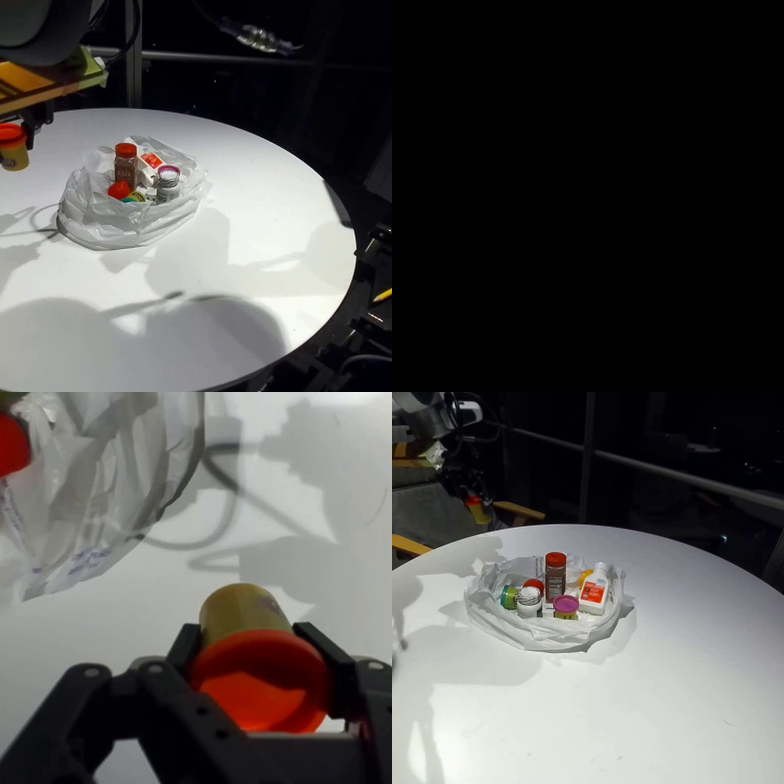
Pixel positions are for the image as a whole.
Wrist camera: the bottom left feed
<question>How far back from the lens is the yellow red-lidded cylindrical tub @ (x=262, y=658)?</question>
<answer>13.0 centimetres</answer>
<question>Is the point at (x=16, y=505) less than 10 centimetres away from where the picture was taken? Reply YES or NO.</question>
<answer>NO</answer>
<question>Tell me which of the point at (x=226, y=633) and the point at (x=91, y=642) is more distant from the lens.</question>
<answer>the point at (x=91, y=642)</answer>
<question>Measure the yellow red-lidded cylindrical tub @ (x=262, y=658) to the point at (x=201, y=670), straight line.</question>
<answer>2.0 centimetres</answer>
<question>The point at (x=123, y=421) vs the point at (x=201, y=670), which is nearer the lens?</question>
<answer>the point at (x=201, y=670)</answer>
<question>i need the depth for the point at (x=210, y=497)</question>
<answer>29.8 centimetres</answer>
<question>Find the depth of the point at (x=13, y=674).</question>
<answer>46.5 centimetres</answer>
